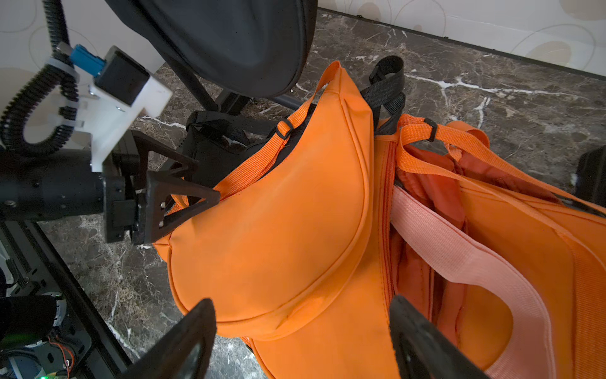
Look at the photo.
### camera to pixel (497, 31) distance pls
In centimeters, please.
38.3 centimeters from the camera.

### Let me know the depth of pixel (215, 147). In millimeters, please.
Pixel (215, 147) sits about 360 millimeters away.

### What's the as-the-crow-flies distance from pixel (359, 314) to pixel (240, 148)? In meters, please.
Around 0.316 meters, point to point.

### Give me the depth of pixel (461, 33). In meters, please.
It's 0.416 meters away.

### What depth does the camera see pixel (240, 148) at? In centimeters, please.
I'd estimate 39.8 centimeters.

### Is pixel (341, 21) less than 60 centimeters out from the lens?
yes

